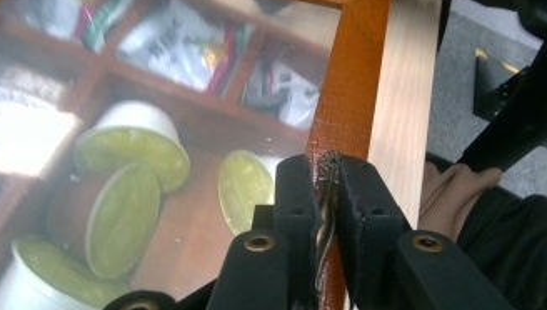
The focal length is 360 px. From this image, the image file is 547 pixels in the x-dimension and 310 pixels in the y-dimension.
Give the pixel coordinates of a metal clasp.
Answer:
[324,182]

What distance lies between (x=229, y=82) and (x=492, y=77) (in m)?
1.510

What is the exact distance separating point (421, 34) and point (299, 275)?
31.9 cm

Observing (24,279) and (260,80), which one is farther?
(260,80)

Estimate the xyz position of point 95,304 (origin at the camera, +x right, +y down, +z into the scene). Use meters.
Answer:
(-0.060, 0.051, 0.123)

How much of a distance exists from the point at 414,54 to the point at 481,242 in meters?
0.173

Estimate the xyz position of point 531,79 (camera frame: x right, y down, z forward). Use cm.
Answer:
(26.7, -7.9, 36.3)

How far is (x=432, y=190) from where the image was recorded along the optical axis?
31.0 cm

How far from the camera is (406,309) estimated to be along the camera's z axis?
7.2 centimetres

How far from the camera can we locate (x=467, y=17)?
153.0 cm

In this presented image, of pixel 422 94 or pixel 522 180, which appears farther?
pixel 522 180

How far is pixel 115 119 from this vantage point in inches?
6.82

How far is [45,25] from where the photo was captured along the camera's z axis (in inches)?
7.38

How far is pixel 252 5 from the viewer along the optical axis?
0.211m

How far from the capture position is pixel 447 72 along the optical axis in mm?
1338

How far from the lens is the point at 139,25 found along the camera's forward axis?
0.197m

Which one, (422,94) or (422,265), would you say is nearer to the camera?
(422,265)

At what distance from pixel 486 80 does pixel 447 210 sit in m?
1.305
